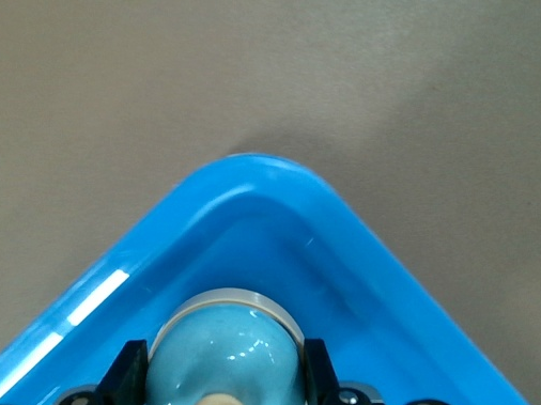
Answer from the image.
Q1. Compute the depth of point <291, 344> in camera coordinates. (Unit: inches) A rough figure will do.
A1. 6 in

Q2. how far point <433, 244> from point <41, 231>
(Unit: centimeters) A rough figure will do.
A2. 17 cm

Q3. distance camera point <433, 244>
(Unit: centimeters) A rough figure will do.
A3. 17 cm

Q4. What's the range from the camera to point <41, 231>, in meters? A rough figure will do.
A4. 0.17 m

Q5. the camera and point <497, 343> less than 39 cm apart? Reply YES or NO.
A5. YES

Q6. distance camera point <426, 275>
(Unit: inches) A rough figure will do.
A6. 7 in

